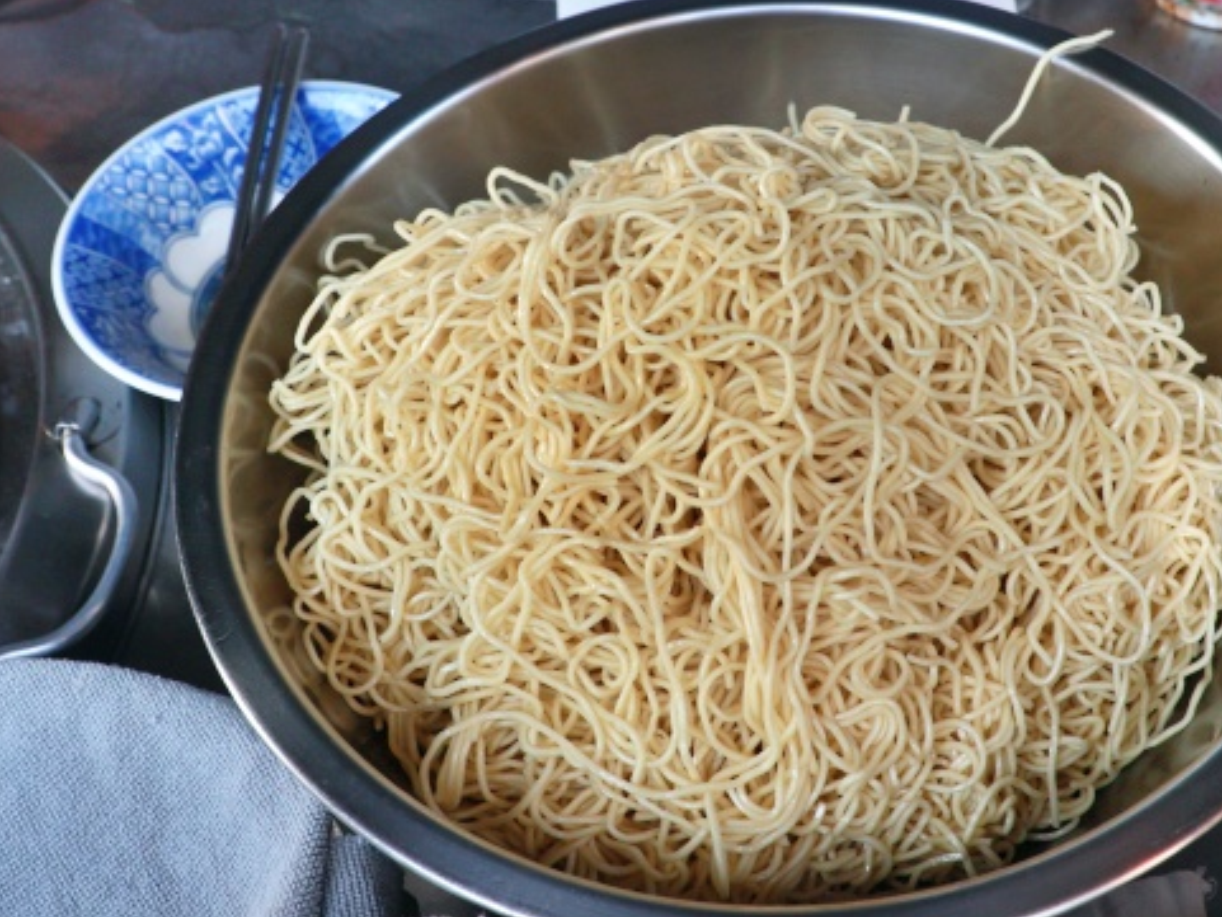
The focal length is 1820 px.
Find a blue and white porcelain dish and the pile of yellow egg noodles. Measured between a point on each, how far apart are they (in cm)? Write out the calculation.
Blue and white porcelain dish: pixel (179, 224), depth ≈ 67.3 cm
Pile of yellow egg noodles: pixel (758, 504), depth ≈ 54.2 cm
Gap across the image ≈ 23.4 cm
Depth gap = 67.3 − 54.2 = 13.1 cm
Total distance = √(gap across the image² + depth gap²) = √(23.4² + 13.1²) = 26.8 cm
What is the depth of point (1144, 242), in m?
0.64
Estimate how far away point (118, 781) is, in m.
0.53
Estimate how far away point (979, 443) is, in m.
0.56
